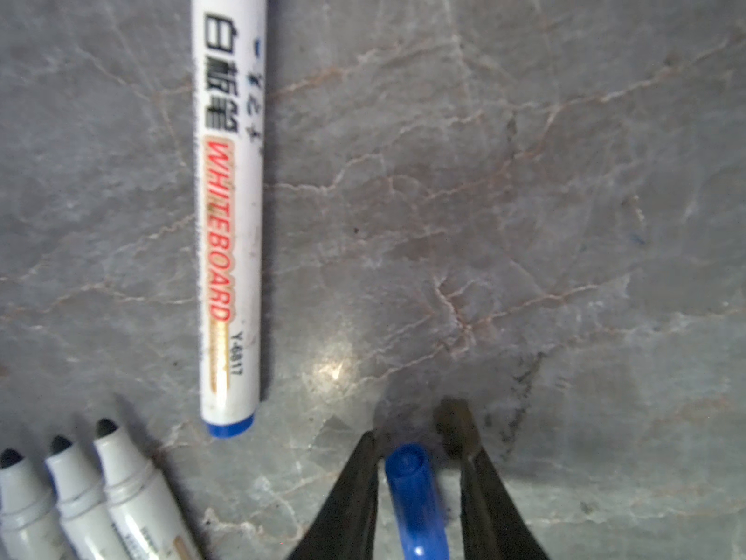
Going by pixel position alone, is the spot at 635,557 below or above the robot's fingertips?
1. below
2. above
1. below
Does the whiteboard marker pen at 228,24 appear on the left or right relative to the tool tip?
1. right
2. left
2. left
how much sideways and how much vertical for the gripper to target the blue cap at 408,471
Left 0.2cm / down 0.1cm.
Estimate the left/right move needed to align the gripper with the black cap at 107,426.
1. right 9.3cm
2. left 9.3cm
2. left 9.3cm
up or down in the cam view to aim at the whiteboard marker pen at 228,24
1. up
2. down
1. up
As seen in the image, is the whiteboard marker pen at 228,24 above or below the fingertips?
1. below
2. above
2. above
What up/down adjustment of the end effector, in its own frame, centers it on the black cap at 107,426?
Up 0.5cm.
